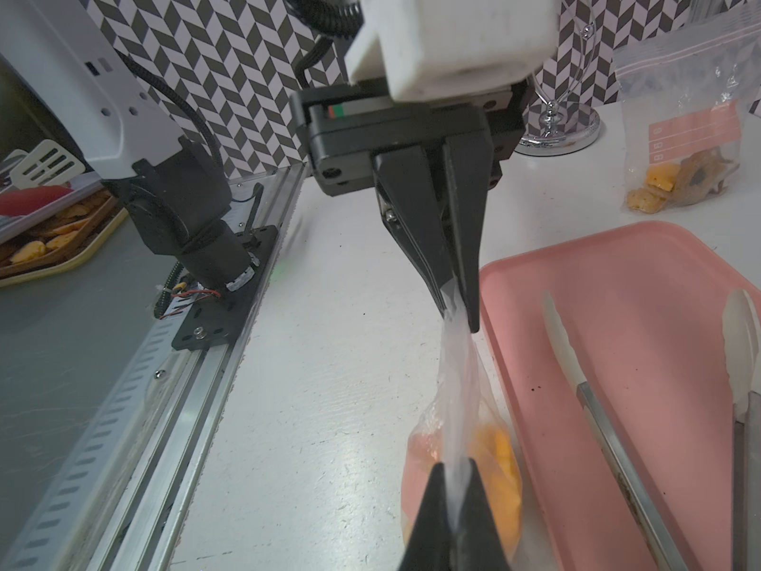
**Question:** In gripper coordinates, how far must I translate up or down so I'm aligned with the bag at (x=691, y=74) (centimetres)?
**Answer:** The gripper should go 13.1 cm up.

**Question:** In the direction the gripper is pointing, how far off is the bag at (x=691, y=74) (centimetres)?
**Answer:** Approximately 32.2 cm.

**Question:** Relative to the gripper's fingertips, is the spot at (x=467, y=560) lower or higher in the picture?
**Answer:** The spot at (x=467, y=560) is lower in the picture.

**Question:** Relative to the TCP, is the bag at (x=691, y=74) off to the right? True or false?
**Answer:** True

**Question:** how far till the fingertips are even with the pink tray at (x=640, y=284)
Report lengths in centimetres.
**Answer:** 21.5 cm from the fingertips.

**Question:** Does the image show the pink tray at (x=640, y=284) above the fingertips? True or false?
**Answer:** True.

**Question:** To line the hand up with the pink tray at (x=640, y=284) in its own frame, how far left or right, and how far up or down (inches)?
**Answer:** Go 7.7 in right and 1.5 in down.

